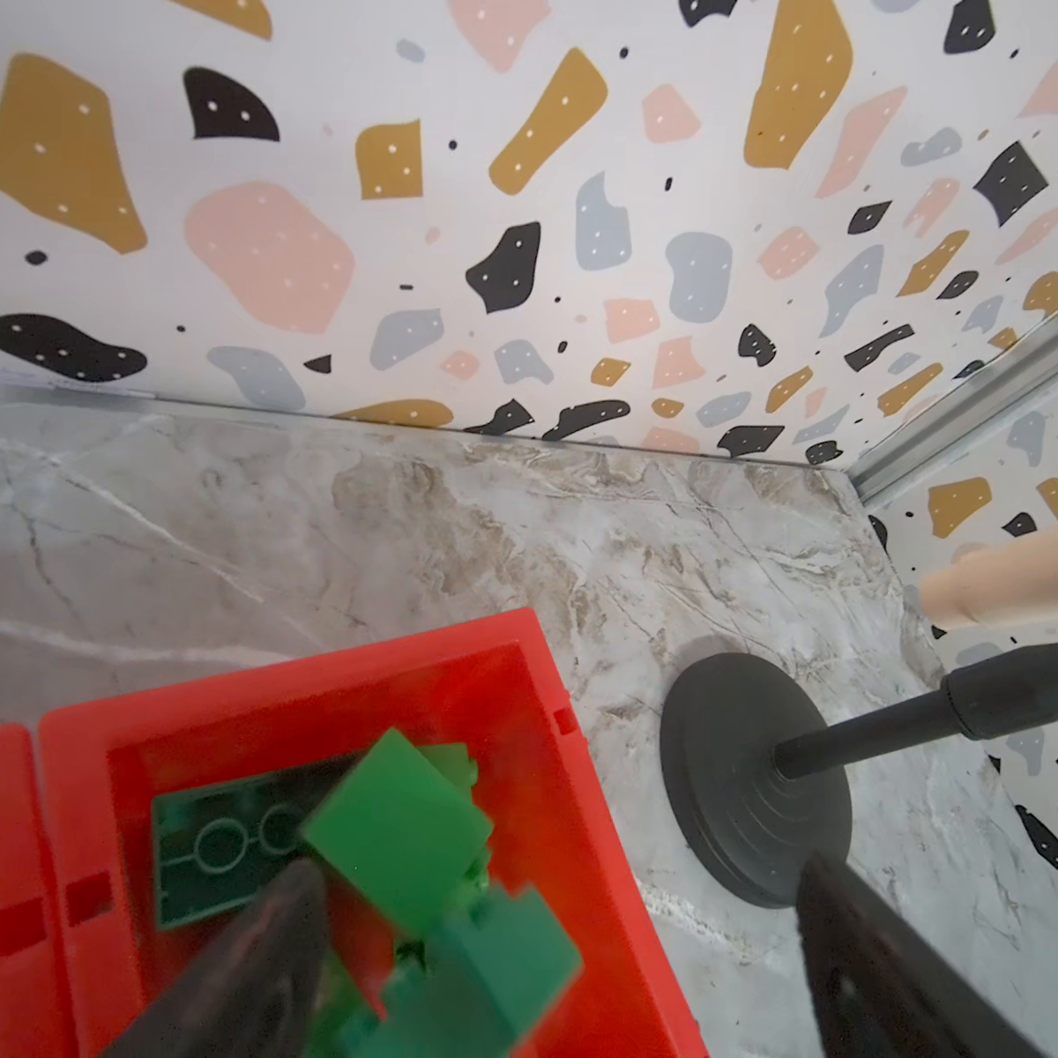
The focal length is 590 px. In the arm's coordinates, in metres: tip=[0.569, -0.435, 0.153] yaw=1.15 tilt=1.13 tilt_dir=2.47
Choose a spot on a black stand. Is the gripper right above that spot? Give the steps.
Black stand: pixel (755, 755)
Where the gripper would land: (417, 935)
Error right in the picture ≈ 0.171 m
Error up in the picture ≈ 0.076 m
Picture right, in the arm's axes = (cos(yaw), sin(yaw)) = (cos(1.15), sin(1.15)) = (0.408, 0.913)
Picture up, in the arm's axes = (-sin(yaw), cos(yaw)) = (-0.913, 0.408)
Move = error right * picture right + error up * picture up = 0.171 * (0.408, 0.913) + 0.076 * (-0.913, 0.408) = (0.000, 0.187) m
Goal = tip + move = (0.569, -0.435) + (0.000, 0.187) = (0.569, -0.248) m
Length of the move = sqrt(0.000^2 + 0.187^2) = 0.187 m
Lined up (within 0.02 m)? 0.187 >= 0.02, so no
